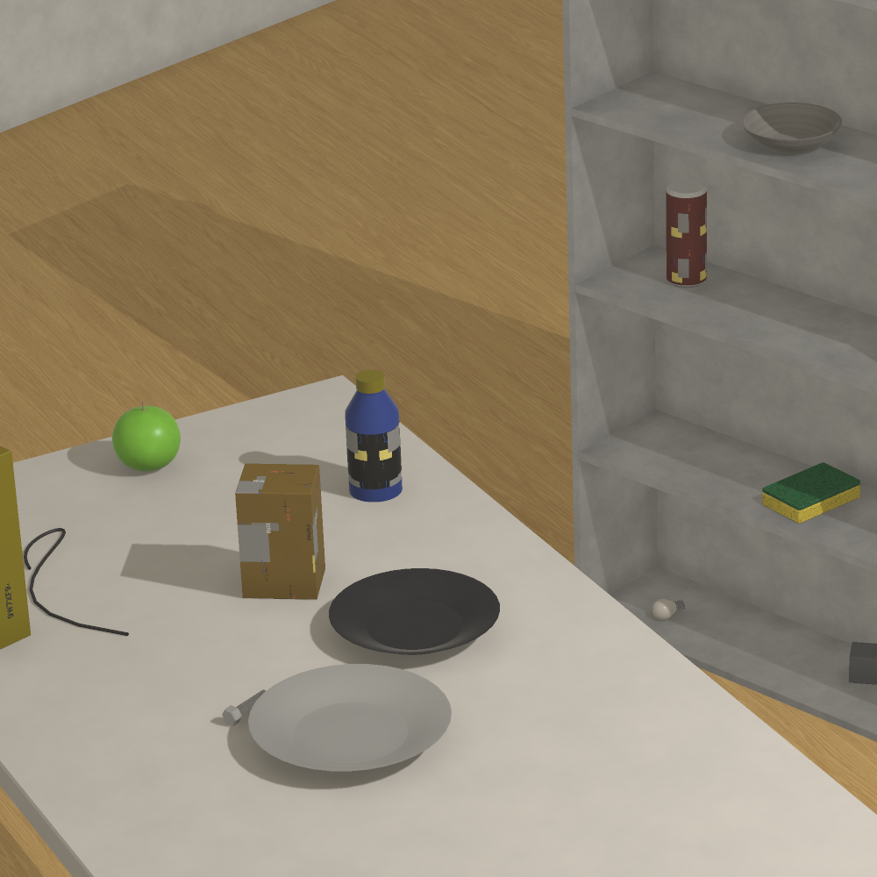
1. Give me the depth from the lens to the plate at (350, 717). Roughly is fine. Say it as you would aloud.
three hundred nineteen centimetres
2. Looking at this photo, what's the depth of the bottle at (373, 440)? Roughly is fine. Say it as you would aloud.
three hundred fifty-five centimetres
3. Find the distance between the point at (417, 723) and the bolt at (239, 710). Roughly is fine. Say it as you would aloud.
seventeen centimetres
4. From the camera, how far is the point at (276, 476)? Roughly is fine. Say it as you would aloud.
three hundred thirty-eight centimetres
